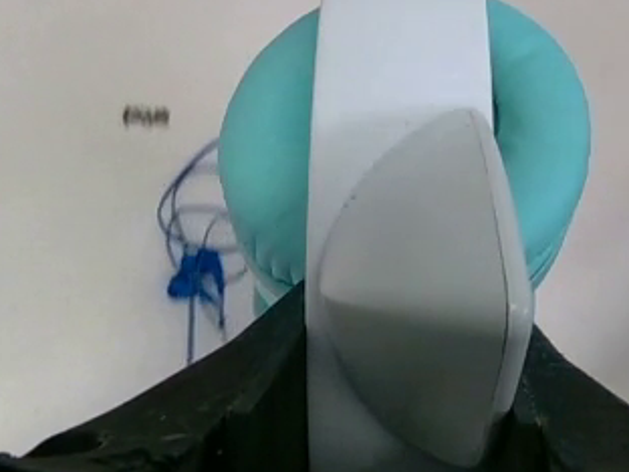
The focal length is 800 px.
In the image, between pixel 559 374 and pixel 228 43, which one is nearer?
pixel 559 374

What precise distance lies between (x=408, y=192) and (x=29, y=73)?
1.393 feet

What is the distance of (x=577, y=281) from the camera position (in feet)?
1.98

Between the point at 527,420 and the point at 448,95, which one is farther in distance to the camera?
the point at 448,95

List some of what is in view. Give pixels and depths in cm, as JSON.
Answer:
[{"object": "teal padded cup", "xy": [543, 158], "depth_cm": 13.5}]

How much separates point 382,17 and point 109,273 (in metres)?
0.38

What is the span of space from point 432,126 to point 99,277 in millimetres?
384

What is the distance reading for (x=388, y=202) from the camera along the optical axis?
0.349 ft

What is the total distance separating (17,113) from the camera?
18.66 inches

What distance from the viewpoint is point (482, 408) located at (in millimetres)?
106

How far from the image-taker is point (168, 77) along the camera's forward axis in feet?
1.69

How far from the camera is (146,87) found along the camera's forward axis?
1.664 ft

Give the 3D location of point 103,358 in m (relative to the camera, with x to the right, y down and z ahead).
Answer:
(-0.113, 0.066, 0.457)

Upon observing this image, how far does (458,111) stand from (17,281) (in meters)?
0.39

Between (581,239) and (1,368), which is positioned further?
(581,239)

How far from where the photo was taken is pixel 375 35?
117 mm

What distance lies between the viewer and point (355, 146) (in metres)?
0.11

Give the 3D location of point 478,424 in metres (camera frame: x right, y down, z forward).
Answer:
(0.023, 0.026, 0.108)
